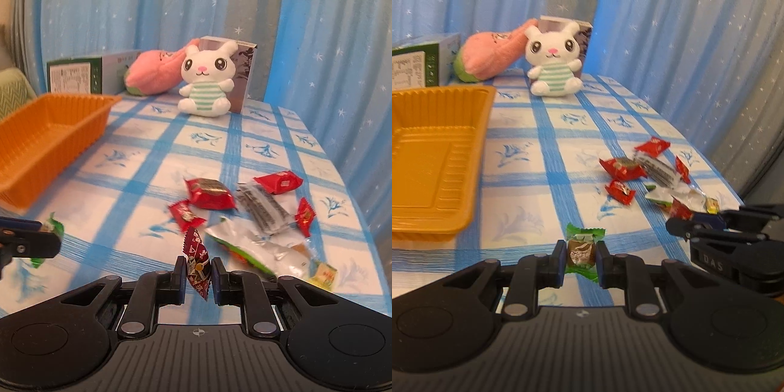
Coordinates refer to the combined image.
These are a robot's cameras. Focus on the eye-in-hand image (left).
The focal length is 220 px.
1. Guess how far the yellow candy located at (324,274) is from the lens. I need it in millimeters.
205 mm
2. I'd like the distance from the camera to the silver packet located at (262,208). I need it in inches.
10.2 in
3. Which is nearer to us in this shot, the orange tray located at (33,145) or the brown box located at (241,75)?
The orange tray
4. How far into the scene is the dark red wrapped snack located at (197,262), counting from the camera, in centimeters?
13.2 cm
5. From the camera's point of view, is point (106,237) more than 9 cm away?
Yes
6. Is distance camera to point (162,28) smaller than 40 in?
Yes
